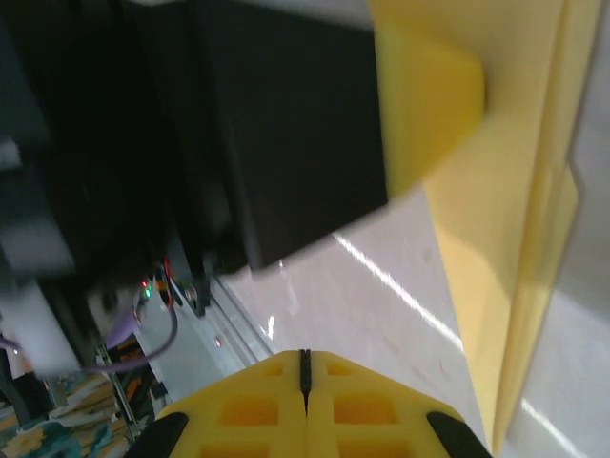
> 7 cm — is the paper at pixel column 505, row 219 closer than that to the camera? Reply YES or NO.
NO
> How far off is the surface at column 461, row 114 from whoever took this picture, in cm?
8.9 cm
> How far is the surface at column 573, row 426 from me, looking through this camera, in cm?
10.4 cm
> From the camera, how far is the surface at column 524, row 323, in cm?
10.6 cm
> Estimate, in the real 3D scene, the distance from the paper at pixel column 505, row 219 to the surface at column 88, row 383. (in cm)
384.3 cm
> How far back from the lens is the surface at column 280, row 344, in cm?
24.3 cm
